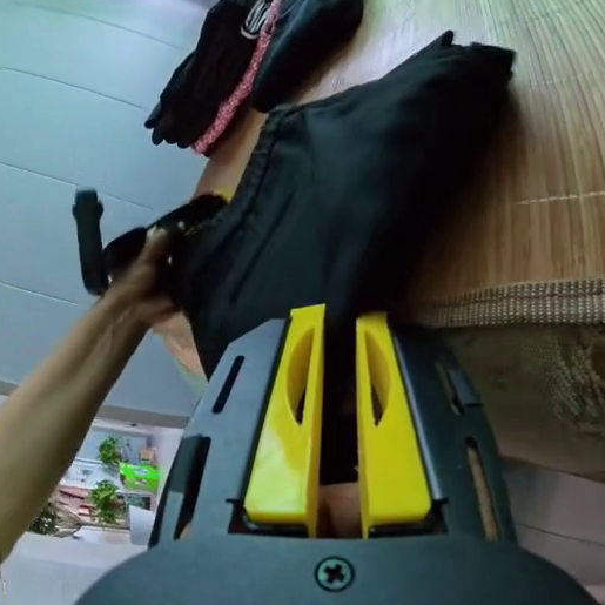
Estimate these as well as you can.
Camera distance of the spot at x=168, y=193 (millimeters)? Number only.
1637

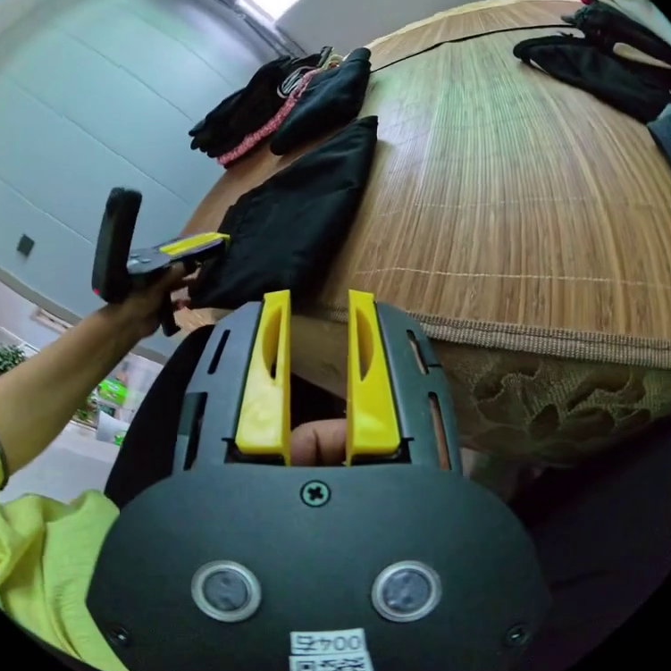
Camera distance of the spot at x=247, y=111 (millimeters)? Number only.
618

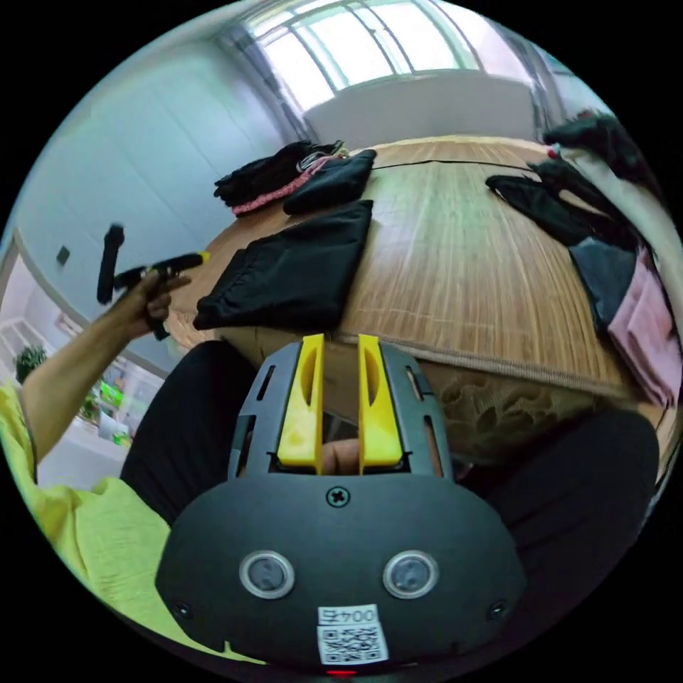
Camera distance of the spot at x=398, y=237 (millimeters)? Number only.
303

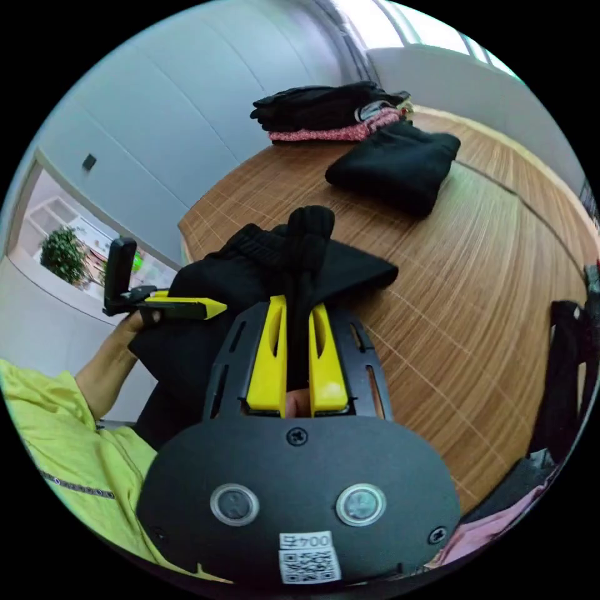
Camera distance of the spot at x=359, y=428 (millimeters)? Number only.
45

